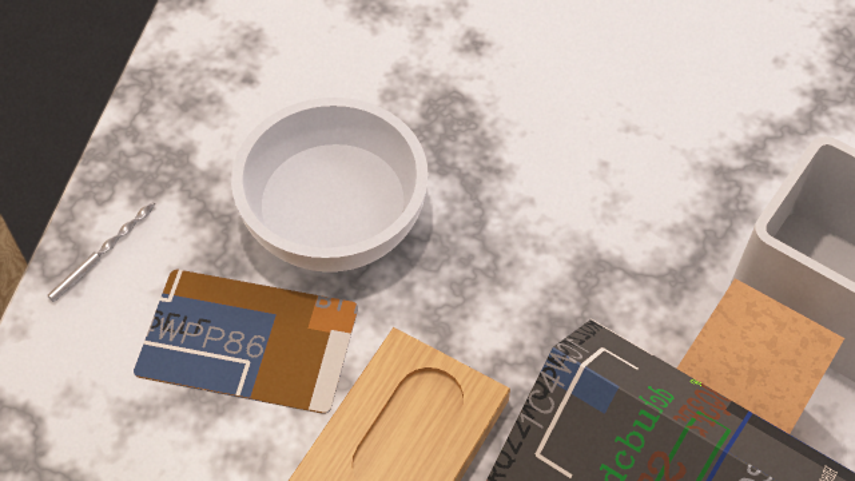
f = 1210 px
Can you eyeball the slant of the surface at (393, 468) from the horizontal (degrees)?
about 0 deg

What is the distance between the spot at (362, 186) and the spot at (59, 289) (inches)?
about 6 inches

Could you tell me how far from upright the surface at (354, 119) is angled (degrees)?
about 10 deg

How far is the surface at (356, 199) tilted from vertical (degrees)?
about 90 deg

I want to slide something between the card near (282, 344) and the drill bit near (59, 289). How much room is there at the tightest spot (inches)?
about 1 inch

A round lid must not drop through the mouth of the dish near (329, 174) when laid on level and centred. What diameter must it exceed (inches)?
about 3 inches

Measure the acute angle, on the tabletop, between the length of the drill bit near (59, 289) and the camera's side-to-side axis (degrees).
about 52 deg

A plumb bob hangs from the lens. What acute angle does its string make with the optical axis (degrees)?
about 32 deg

